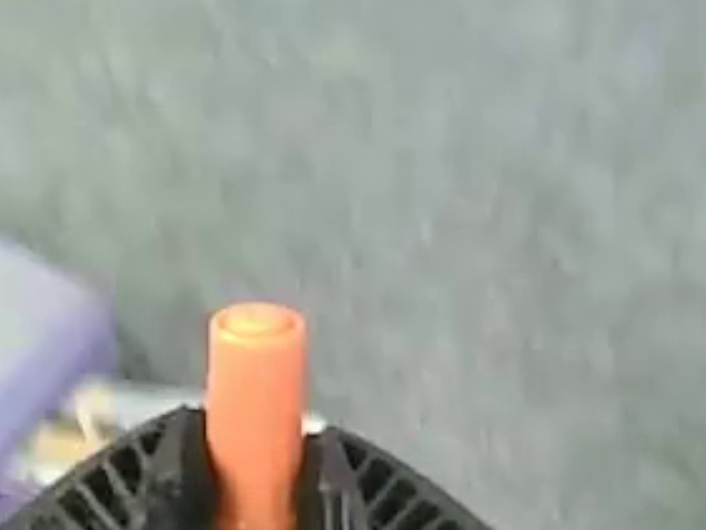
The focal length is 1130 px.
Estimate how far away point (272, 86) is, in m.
0.410
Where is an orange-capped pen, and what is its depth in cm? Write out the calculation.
Position in the image: (255, 383)
Endpoints: (207, 434), (302, 434)
Span in the image = 302 - 207 = 95 px
Real span ≈ 1.1 cm
Distance from the camera = focal length * real span / span in the image = 1130 * 1.1 / 95 = 13.1 cm
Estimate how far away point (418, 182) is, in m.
0.401
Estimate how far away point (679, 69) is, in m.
0.431
